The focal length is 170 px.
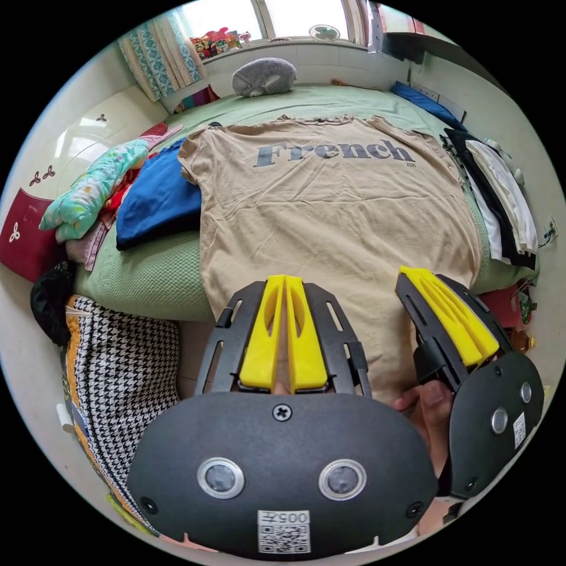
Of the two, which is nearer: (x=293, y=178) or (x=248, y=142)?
(x=293, y=178)

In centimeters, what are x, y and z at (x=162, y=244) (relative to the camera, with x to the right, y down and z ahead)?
(-28.9, -9.9, 31.9)

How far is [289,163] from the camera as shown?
0.319 meters

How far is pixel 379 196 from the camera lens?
259mm

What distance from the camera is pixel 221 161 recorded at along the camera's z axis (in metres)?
0.322

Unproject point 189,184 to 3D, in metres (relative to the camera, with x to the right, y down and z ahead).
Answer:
(-0.213, -0.226, 0.290)

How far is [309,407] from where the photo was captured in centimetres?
4.8

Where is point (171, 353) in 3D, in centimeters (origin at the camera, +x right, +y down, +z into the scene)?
(-56.9, 33.4, 66.9)

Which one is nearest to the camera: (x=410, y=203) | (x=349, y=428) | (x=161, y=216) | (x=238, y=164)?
(x=349, y=428)

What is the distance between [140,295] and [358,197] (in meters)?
0.533

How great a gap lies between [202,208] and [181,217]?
0.056 m

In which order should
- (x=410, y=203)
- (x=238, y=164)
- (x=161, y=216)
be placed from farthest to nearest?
(x=238, y=164) → (x=161, y=216) → (x=410, y=203)

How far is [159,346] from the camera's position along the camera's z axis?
596mm

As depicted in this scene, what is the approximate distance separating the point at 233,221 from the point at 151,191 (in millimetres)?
248

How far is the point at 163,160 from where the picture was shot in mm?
318

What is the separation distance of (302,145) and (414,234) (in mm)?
349

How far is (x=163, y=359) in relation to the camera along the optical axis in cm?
60.1

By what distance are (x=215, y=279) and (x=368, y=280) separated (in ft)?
0.805

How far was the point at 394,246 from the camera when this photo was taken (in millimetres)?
238

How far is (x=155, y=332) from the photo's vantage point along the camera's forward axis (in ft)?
1.943

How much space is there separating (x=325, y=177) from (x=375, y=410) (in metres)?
0.370

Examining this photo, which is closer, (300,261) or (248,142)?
(300,261)
